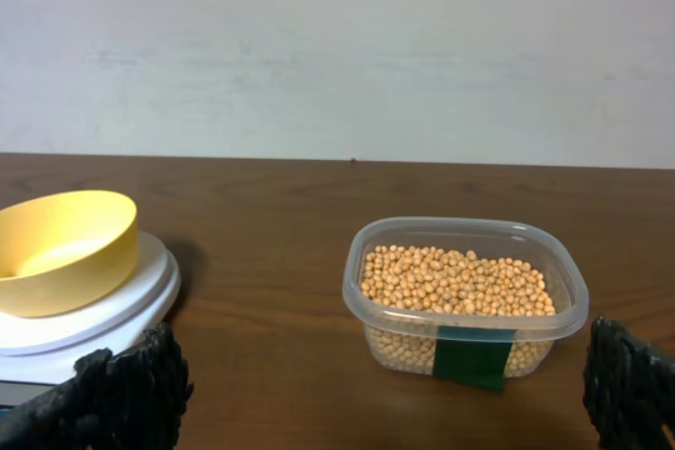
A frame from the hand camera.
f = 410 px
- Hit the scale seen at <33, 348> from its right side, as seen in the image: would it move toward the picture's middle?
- no
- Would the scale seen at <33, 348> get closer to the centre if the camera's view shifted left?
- yes
